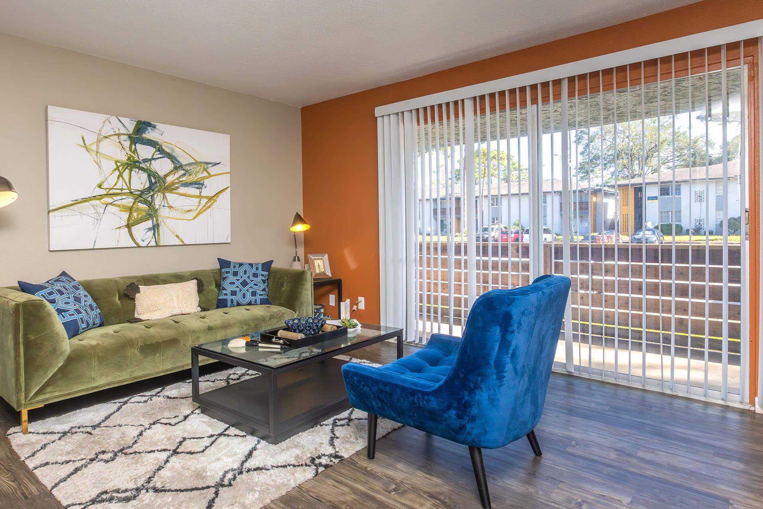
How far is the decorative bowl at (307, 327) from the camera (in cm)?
314.8
